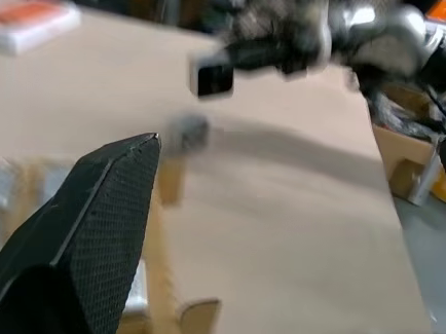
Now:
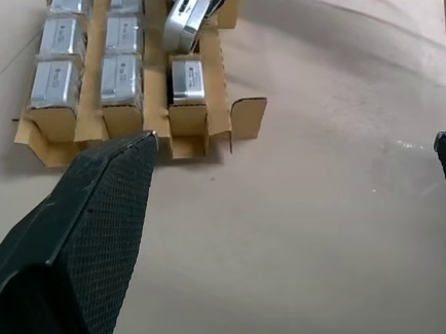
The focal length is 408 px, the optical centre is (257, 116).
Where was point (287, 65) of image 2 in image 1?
[237, 244]
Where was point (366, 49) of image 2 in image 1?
[317, 220]
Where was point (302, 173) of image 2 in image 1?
out of view
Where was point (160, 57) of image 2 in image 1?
hidden
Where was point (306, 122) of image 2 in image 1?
[264, 314]
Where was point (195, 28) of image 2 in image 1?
hidden
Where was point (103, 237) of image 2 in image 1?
on the gripper
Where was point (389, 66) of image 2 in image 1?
[343, 236]
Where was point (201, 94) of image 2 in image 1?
[144, 301]
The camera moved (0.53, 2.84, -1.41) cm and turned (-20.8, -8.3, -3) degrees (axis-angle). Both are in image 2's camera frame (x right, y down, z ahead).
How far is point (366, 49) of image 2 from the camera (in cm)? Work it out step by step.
In image 1: (317, 220)
Lens distortion: small
With the camera's turn undone = (317, 220) rotated by (20.8, 8.3, 3) degrees = (376, 75)
Parallax in y = 75 - 49 = 26 px
Pixels from centre = 75 - 116 = -41 px
Depth = (focal length * move down - pixels from centre * move ahead) / parallax = (408 * 2.84 - (-41) * (-1.41)) / 26 = (1158.72 - 57.81) / 26 = 1100.91 / 26 = 42.3 cm
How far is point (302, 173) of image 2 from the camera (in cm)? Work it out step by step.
In image 1: out of view, so can't triangulate
Depth by eye: about 31.7 cm
